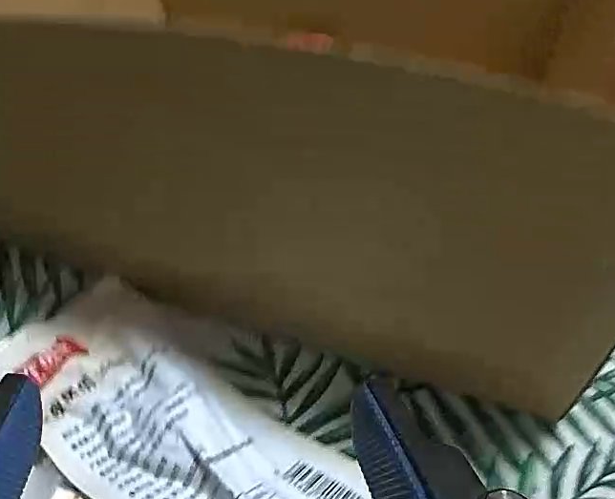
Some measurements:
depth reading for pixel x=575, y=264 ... 5.9 inches.
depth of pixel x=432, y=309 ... 7.2 inches.
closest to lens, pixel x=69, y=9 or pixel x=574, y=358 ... Pixel x=574, y=358.
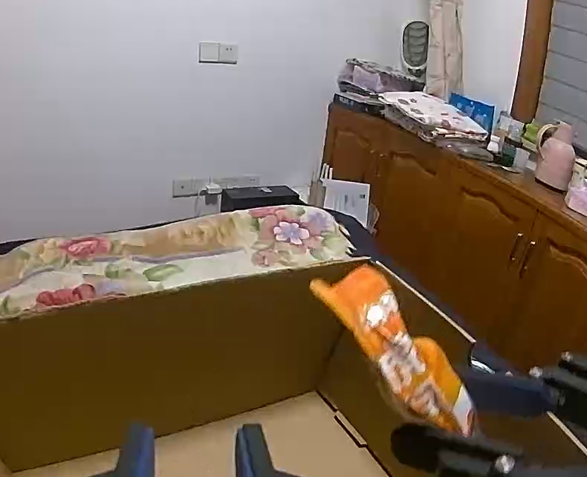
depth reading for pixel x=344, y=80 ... 83.4 inches.
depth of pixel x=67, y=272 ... 37.3 inches.
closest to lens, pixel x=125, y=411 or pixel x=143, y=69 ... Pixel x=125, y=411.
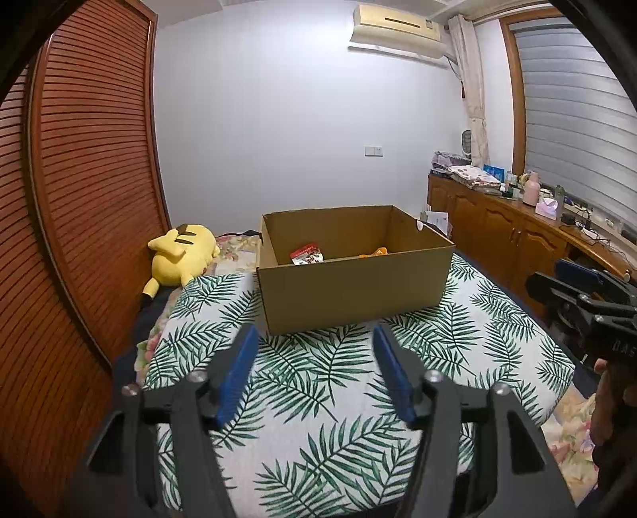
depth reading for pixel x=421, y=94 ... 68.3 inches.
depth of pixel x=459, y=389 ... 2.7 inches.
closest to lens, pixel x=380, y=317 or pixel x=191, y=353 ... Pixel x=191, y=353.
